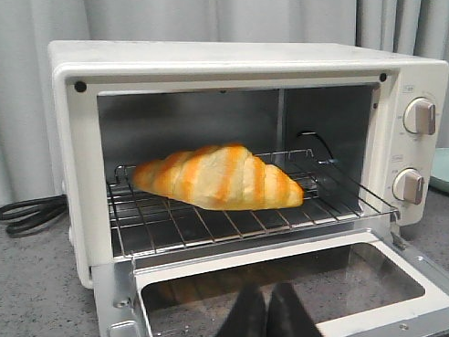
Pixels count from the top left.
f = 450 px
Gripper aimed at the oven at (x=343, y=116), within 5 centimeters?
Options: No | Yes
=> No
